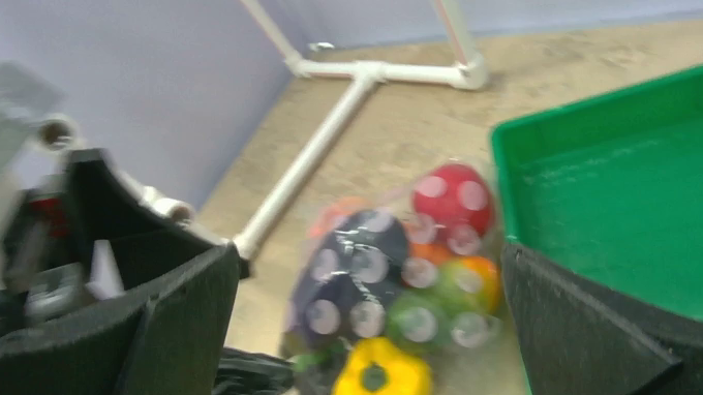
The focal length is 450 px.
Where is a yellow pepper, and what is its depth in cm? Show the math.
Position in the image: (381, 393)
Edge pixels: (338, 379), (430, 379)
Size in pixels = 430 - 338 = 92 px
Actual size: about 7.3 cm
Depth = focal length * actual size / size in pixels = 450 * 7.3 / 92 = 35.7 cm
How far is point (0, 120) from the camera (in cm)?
14.4
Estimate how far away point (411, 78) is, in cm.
67.6
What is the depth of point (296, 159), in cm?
71.4
